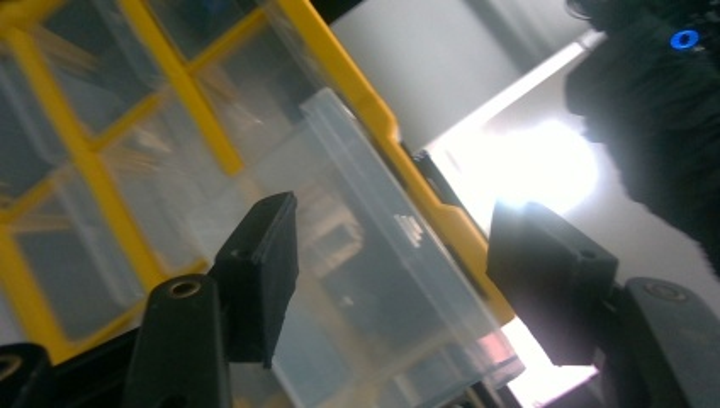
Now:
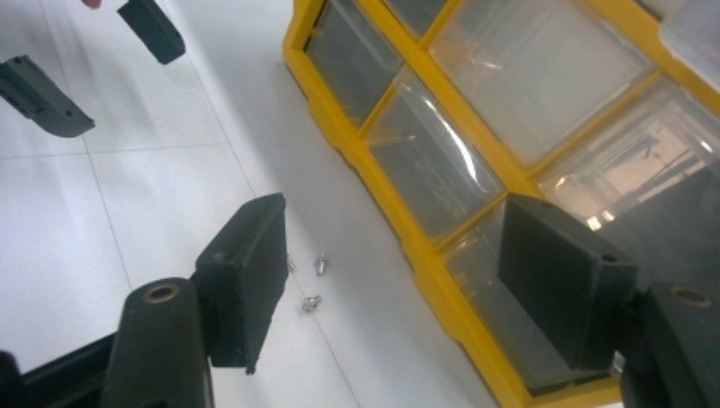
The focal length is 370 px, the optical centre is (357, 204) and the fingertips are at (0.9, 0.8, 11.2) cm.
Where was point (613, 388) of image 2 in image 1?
out of view
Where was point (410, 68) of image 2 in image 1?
[77, 171]
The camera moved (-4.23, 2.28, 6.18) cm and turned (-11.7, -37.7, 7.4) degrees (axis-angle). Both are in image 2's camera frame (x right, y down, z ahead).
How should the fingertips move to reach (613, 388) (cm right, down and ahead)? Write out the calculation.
In image 1: out of view, so can't triangulate
Estimated depth ~ 20.0 cm
Right of the camera ~ 14.0 cm
Down from the camera ~ 10.1 cm
Offset = (right, down, depth) - fingertips = (14.0, 10.1, 20.0) - (0.9, 0.8, 11.2) = (13.1, 9.3, 8.8) cm
Would closing now pinch that exact spot? no
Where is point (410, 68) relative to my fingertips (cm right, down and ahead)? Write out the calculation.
In image 1: (77, 171)
Lens distortion: small
Corrected for the turn = (77, 171) rotated by (11.7, 37.7, -7.4) degrees = (352, 121)
Parallax in x = 352 - 410 = -58 px
Pixels from centre = 352 - 357 = -5 px
Depth = (focal length * move right - pixels from centre * move ahead) / parallax = (370 * (-4.23) - (-5) * 6.18) / (-58) = (-1565.1 - (-30.9)) / (-58) = -1534.2 / (-58) = 26.5 cm
Right of the camera = (x - centre x) * depth / focal length = (410 - 357) * 26.5 / 370 = 3.8 cm
Down from the camera = (y - centre y) * depth / focal length = (68 - 204) * 26.5 / 370 = -9.7 cm
Offset = (right, down, depth) - fingertips = (3.8, -9.7, 26.5) - (0.9, 0.8, 11.2) = (2.9, -10.5, 15.3) cm
Would closing now pinch that exact spot? no
